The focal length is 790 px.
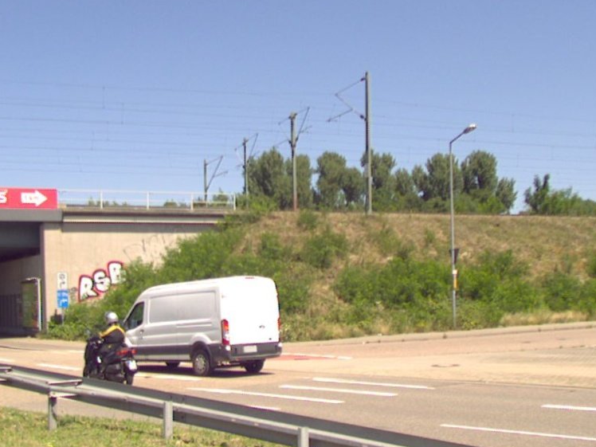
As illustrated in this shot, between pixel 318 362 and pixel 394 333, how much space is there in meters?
9.82

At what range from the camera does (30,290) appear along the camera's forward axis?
43.3 meters

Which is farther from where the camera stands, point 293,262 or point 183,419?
point 293,262

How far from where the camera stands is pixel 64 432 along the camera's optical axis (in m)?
9.46

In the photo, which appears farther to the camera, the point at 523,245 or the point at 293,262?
the point at 523,245

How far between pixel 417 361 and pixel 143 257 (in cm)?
2220

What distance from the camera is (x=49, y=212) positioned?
4152cm

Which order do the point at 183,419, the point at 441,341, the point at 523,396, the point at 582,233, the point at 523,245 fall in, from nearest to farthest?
the point at 183,419
the point at 523,396
the point at 441,341
the point at 523,245
the point at 582,233

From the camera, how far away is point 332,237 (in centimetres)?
4299

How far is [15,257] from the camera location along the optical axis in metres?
48.5

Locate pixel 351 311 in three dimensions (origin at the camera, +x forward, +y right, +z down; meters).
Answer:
(37.20, 2.45, 3.99)

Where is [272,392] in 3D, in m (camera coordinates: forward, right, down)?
(16.67, -0.56, 3.48)

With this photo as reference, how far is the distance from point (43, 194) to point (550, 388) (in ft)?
103

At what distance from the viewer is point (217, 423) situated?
318 inches

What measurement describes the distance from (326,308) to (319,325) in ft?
6.63

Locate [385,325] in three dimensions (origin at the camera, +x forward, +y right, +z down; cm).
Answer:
(3552, 383, 444)

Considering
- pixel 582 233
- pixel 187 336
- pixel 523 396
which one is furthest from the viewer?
pixel 582 233

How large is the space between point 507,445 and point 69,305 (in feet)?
117

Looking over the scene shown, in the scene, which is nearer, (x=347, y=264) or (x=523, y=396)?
(x=523, y=396)

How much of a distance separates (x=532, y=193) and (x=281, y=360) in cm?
5254

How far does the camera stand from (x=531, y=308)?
4149cm

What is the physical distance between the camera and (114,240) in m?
42.8

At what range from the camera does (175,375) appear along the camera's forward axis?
21771mm
